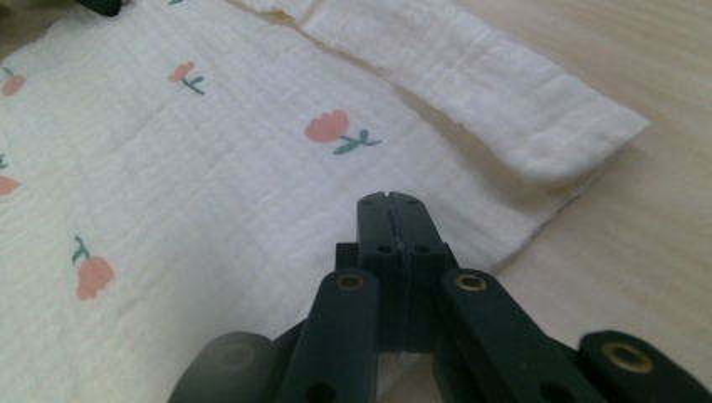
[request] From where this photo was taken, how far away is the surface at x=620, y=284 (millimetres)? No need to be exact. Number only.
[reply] 116
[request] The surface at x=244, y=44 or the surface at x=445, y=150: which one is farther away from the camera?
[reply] surface at x=244, y=44
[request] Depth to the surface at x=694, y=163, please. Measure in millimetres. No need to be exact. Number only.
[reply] 128
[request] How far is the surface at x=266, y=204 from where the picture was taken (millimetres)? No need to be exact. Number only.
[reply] 141
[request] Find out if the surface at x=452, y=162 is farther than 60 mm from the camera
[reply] Yes.
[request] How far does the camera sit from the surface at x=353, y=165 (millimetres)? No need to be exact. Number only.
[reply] 143
